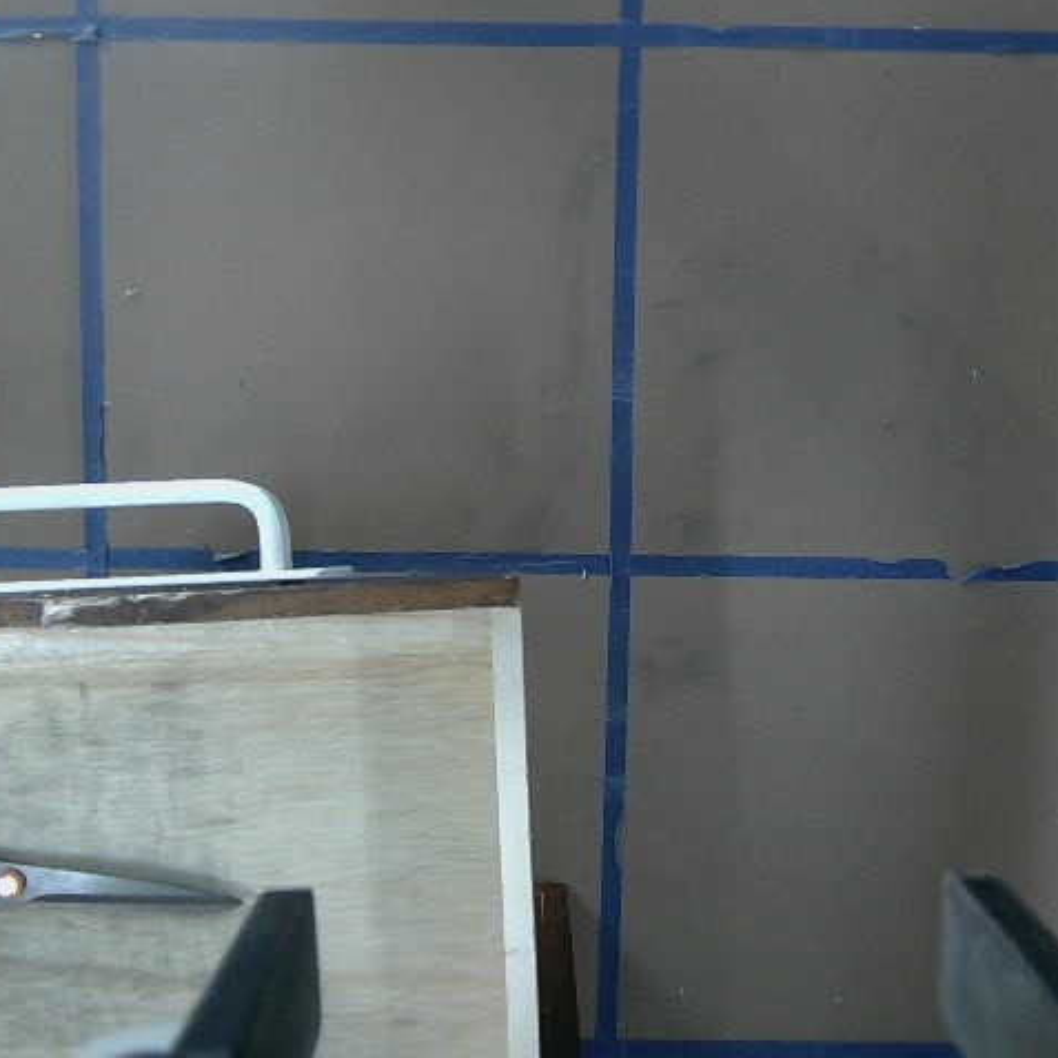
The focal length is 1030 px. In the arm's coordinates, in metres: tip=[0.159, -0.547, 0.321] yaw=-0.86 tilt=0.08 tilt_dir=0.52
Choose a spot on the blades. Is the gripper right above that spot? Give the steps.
Blades: at (52, 888)
Where the gripper would land: (568, 635)
Error right in the image: about -0.186 m
Error up in the image: about -0.070 m
Image right, in the arm's axes = (cos(yaw), sin(yaw)) = (cos(-0.86), sin(-0.86)) = (0.652, -0.758)
Image up, in the arm's axes = (-sin(yaw), cos(yaw)) = (0.758, 0.652)
Move = error right * image right + error up * image up = -0.186 * (0.652, -0.758) + (-0.070) * (0.758, 0.652) = (-0.174, 0.095) m
New position = tip + move = (0.159, -0.547) + (-0.174, 0.095) = (-0.015, -0.452) m
Distance to move = sqrt((-0.174)^2 + 0.095^2) = 0.198 m
Lined up (within 0.02 m)? 0.198 >= 0.02, so no
